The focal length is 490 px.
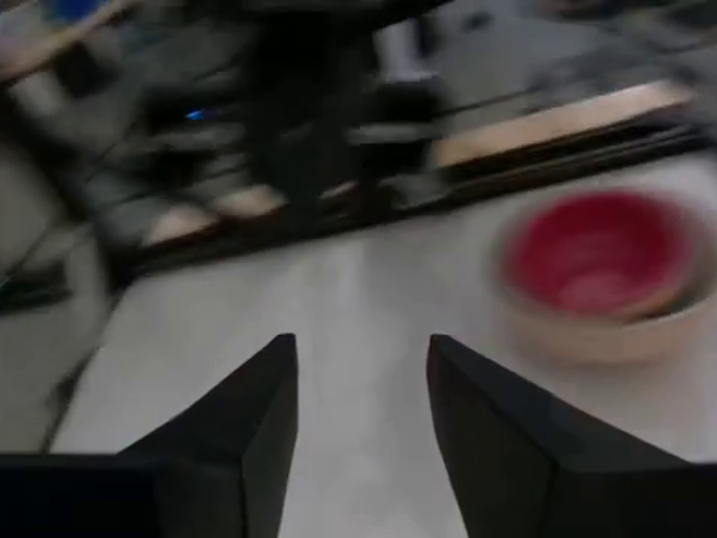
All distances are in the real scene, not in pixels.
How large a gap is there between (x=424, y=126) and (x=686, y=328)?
22.6cm

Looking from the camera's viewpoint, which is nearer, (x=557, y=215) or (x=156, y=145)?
(x=156, y=145)

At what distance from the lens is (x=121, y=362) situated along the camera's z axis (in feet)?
1.76

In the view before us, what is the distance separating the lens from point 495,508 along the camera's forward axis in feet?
0.25

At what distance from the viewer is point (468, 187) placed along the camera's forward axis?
604 millimetres

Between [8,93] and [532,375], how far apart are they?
0.59 metres

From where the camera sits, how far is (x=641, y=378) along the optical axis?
0.38 metres

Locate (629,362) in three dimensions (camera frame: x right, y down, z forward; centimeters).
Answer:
(20.9, 7.3, 39.4)

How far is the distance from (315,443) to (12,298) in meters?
0.53

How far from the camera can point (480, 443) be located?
0.08 metres

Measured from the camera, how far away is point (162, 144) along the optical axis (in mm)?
278

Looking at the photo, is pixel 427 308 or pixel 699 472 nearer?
pixel 699 472

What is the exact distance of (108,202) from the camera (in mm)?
569

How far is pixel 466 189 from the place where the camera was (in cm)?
60.3

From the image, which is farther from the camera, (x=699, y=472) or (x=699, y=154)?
(x=699, y=154)

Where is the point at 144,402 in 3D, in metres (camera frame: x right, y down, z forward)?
(-0.224, 0.139, 0.484)

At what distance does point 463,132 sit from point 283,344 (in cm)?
67.6
